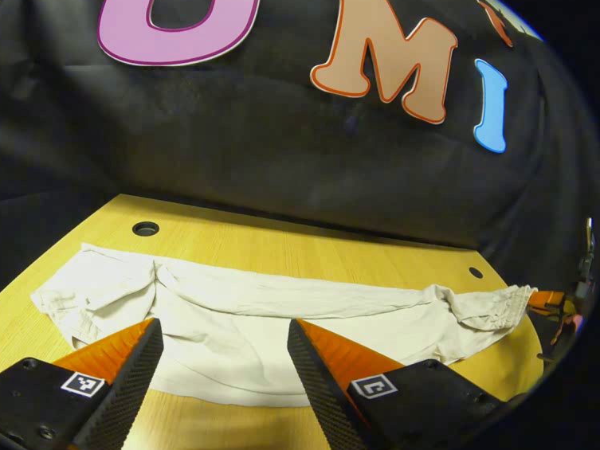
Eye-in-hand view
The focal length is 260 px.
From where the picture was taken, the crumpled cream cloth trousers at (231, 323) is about 30 centimetres away.
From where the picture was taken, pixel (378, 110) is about 40 centimetres away.
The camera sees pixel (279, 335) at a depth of 31 centimetres.
